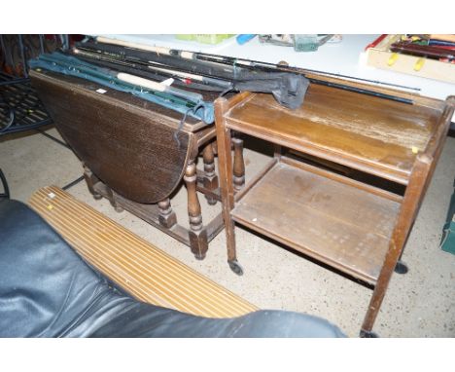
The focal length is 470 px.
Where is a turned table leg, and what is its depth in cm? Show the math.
Location: (194, 213)
Edges: (189, 161), (200, 259)
Apparent size = √((200 - 189)² + (259 - 161)²) = 99 px
True size ≈ 40.6 cm
Distance from the camera = focal length · true size / apparent size = 470 · 40.6 / 99 = 192.7 cm
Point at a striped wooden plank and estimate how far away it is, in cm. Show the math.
Location: (134, 260)
Edges: (31, 198), (239, 315)
Apparent size = √((239 - 31)² + (315 - 198)²) = 239 px
True size ≈ 84.8 cm
Distance from the camera = focal length · true size / apparent size = 470 · 84.8 / 239 = 166.8 cm
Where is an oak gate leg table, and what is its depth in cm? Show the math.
Location: (137, 154)
Edges: (32, 70), (223, 224)
Apparent size = √((223 - 32)² + (224 - 70)²) = 245 px
True size ≈ 94.9 cm
Distance from the camera = focal length · true size / apparent size = 470 · 94.9 / 245 = 182.1 cm
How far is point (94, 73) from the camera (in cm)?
185.8
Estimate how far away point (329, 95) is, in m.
1.569
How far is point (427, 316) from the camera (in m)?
1.750
